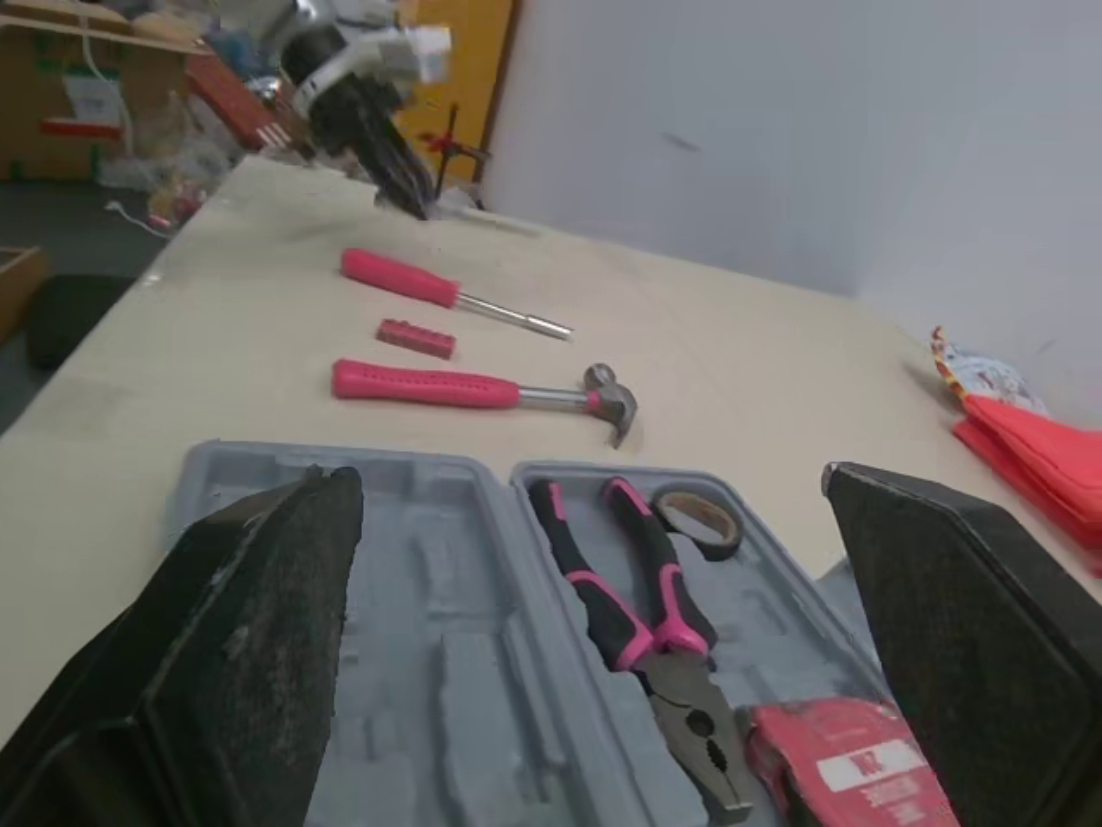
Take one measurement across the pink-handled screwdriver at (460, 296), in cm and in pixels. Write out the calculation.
Actual size ≈ 17.0 cm
Opposite edges: (341, 259), (572, 332)
Size in pixels = √((572 − 341)² + (332 − 259)²) = 242 px
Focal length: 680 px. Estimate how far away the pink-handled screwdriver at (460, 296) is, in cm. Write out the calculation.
Distance from the camera = focal length × actual size ÷ size in pixels = 680 × 17.0 ÷ 242 = 47.8 cm
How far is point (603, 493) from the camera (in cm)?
30.4
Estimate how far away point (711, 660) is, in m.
0.234
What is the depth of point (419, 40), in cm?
42.7
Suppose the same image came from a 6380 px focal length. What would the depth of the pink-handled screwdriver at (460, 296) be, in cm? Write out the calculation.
Distance from the camera = focal length × actual size ÷ size in pixels = 6380 × 17.0 ÷ 242 = 448.2 cm
